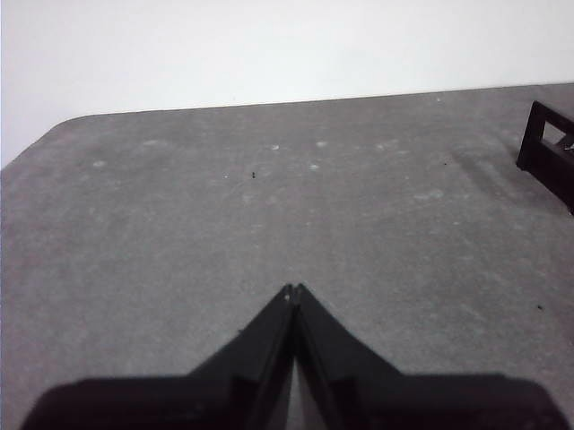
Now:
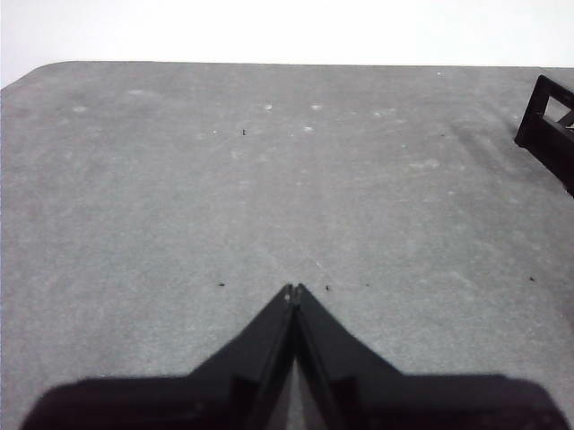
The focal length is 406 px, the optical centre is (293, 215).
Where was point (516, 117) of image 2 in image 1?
[516, 139]
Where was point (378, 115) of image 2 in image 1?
[380, 147]
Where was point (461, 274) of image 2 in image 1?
[470, 306]
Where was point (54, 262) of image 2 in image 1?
[84, 318]
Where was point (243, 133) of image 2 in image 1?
[253, 175]
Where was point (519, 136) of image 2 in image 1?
[521, 159]
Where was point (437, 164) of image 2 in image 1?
[441, 194]
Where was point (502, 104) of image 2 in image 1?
[502, 126]
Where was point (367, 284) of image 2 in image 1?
[379, 322]
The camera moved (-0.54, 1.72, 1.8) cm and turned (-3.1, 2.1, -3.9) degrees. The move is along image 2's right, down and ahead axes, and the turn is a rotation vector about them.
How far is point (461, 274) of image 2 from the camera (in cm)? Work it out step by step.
Same point in image 1: (470, 306)
Lens distortion: small
Corrected for the turn = (470, 306) rotated by (3.1, -2.1, 3.9) degrees = (445, 293)
Disparity in y = 293 - 274 = 19 px
Pixels from centre = 293 - 215 = 78 px
Depth = (focal length * move down - pixels from centre * move ahead) / disparity = (406 * 1.72 - 78 * 1.8) / 19 = (698.32 - 140.4) / 19 = 557.92 / 19 = 29.4 cm
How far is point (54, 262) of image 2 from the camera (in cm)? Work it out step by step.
Same point in image 1: (84, 318)
Lens distortion: small
Corrected for the turn = (84, 318) rotated by (3.1, -2.1, 3.9) degrees = (61, 282)
Disparity in y = 282 - 262 = 20 px
Pixels from centre = 282 - 215 = 67 px
Depth = (focal length * move down - pixels from centre * move ahead) / disparity = (406 * 1.72 - 67 * 1.8) / 20 = (698.32 - 120.6) / 20 = 577.72 / 20 = 28.9 cm
